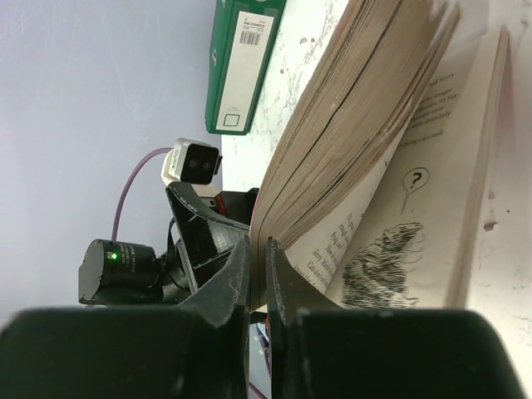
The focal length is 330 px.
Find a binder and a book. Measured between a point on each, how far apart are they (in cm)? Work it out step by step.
Binder: pixel (246, 24), depth ≈ 41.6 cm
Book: pixel (371, 191), depth ≈ 20.7 cm
Offset in the image plane ≈ 23.9 cm
Depth offset = 41.6 − 20.7 = 20.9 cm
Total distance = √(offset in the image plane² + depth offset²) = √(23.9² + 20.9²) = 31.7 cm
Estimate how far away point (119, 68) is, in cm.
66.5
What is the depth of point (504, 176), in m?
0.194
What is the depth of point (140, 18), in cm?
65.8
